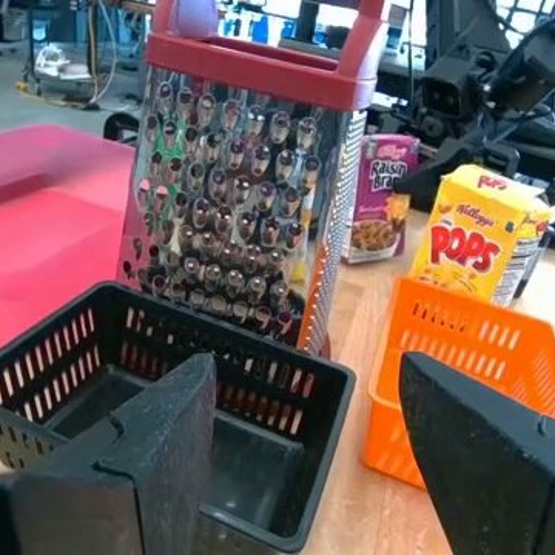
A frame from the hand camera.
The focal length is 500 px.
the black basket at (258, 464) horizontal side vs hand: left
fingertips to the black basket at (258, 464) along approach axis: 12.2 cm
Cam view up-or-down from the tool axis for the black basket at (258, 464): down
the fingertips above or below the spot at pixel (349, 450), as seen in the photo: above
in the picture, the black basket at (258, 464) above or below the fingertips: below
